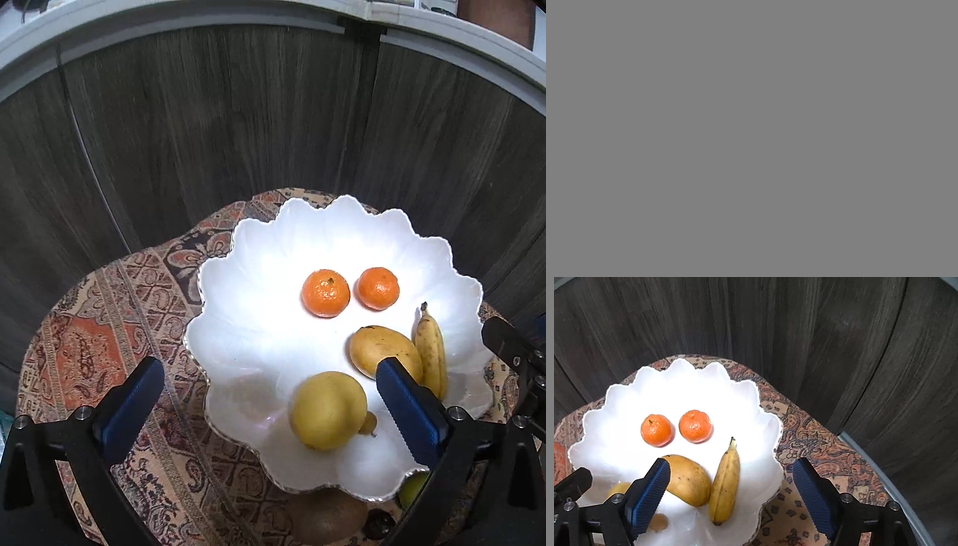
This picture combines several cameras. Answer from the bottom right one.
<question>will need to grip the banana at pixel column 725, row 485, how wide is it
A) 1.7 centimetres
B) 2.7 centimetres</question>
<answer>B)</answer>
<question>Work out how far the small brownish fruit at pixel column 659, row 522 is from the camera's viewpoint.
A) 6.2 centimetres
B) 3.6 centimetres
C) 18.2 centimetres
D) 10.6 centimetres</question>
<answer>C)</answer>
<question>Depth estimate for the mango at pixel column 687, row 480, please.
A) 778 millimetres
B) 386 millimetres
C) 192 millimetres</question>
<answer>C)</answer>
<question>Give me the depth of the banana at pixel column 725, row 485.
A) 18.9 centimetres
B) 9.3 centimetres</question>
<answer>A)</answer>
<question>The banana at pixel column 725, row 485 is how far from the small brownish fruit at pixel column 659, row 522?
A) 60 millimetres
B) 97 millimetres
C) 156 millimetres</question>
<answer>B)</answer>
